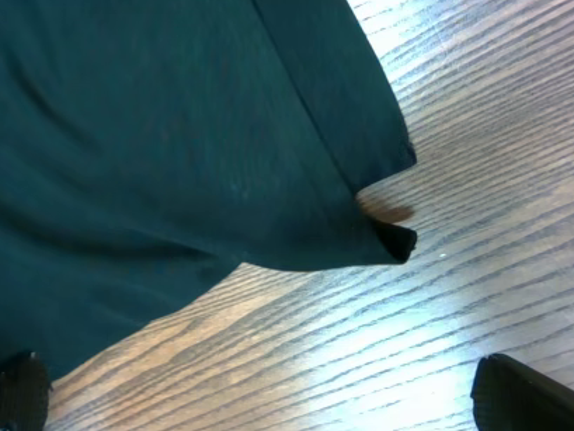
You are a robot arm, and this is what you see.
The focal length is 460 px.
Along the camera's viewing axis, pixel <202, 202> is 0.255m out.
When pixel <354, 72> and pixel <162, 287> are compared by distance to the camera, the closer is pixel <354, 72>.
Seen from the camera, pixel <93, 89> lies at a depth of 0.250m.
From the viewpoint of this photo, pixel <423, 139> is 0.223m away.
